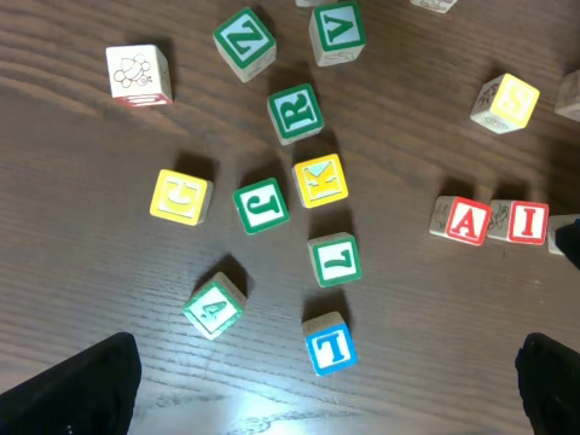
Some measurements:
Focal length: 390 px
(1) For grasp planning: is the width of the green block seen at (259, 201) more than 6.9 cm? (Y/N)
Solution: N
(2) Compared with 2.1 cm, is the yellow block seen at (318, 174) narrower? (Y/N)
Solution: N
